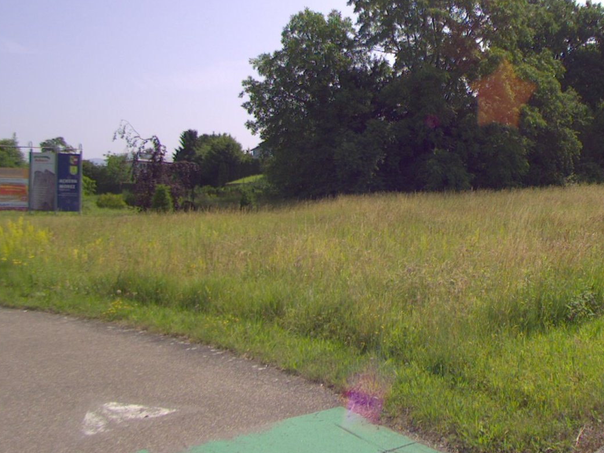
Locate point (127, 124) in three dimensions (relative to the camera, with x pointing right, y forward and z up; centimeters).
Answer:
(-1162, 4105, 672)

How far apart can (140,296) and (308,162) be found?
121ft

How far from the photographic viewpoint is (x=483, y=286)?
6122 mm

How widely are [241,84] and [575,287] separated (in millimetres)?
47860

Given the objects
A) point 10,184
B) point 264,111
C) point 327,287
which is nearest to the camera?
point 327,287

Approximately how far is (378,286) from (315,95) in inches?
1765

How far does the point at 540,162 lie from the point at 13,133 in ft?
203

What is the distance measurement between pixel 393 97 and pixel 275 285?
3644 cm

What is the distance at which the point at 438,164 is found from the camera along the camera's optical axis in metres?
40.5

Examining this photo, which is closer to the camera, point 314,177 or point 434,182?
point 434,182

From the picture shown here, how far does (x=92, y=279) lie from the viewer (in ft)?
29.6

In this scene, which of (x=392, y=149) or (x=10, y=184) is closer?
(x=10, y=184)

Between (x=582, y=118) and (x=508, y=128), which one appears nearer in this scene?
(x=508, y=128)

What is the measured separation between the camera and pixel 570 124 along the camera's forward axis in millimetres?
53272

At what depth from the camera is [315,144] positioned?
4585cm

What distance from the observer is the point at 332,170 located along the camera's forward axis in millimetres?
45806

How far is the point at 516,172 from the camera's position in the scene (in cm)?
4172

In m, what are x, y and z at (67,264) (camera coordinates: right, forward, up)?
(-3.67, 9.93, -0.56)

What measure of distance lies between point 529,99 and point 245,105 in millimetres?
25967

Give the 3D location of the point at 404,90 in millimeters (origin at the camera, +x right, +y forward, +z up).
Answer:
(7450, 40640, 9494)

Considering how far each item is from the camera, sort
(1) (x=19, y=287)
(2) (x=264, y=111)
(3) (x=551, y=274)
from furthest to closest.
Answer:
(2) (x=264, y=111) → (1) (x=19, y=287) → (3) (x=551, y=274)

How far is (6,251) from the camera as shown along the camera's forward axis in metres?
10.9

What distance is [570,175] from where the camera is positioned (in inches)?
2009
